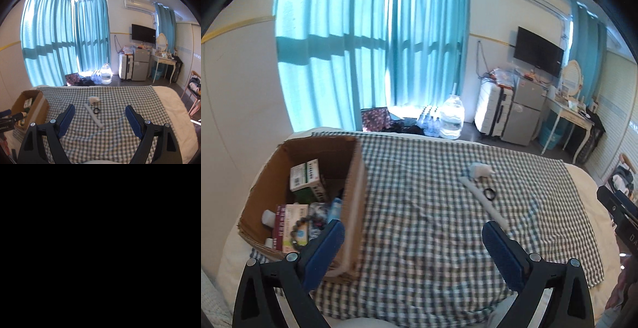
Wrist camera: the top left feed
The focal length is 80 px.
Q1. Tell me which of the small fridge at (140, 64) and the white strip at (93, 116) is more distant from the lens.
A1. the small fridge

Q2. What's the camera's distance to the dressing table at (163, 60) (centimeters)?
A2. 130.6 cm

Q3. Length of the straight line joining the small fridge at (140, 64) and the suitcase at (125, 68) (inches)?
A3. 14.6 in

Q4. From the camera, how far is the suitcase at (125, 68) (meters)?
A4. 1.615 m

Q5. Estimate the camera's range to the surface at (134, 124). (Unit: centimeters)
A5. 7.5 cm

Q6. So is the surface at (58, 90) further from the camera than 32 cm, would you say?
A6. yep

